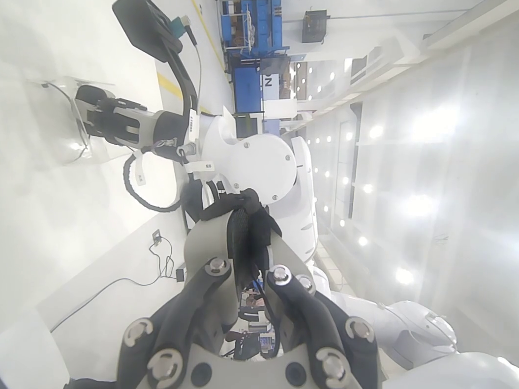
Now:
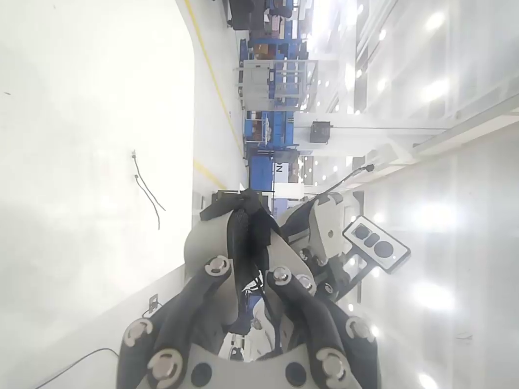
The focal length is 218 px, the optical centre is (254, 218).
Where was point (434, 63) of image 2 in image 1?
out of view
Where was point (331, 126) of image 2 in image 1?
[328, 17]
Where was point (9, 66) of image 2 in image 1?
out of view
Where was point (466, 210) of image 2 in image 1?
[468, 115]
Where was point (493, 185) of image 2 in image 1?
[503, 82]
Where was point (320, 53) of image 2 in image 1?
out of view
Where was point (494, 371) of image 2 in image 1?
[461, 262]
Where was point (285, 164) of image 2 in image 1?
[275, 76]
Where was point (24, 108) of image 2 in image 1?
out of view
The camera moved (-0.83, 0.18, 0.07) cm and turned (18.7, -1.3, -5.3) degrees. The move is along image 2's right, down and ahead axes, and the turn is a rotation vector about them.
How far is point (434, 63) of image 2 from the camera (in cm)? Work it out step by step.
In image 1: out of view, so can't triangulate
Depth by eye ~ 423.4 cm
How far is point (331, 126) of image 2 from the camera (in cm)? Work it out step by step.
In image 1: (328, 17)
Lens distortion: small
Without the rotation = (328, 17) rotated by (-18.7, 1.3, 5.3) degrees = (331, 126)
Parallax in x = 331 - 331 = 0 px, too small to triangulate
Depth by eye ~ 521.5 cm
